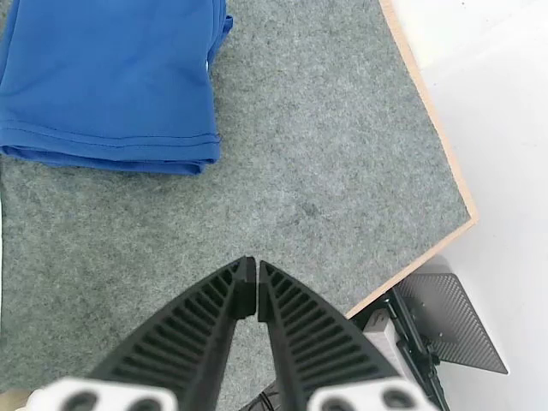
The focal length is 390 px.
Question: What distance separates the blue shirt at (102, 77) from point (14, 312)? A rough figure will do.
Answer: 165 mm.

Question: what is distance of the blue shirt at (102, 77) to the camera
A rough figure will do.
Answer: 269 mm.

Question: the depth at point (271, 220)? A rough figure will do.
Answer: 338 mm.

Question: How far apart, point to point, are point (518, 207) and point (508, 48)? A rough figure will do.
Answer: 265 mm.

Question: camera to point (333, 25) distance pls
A rough figure will do.
Answer: 392 mm.

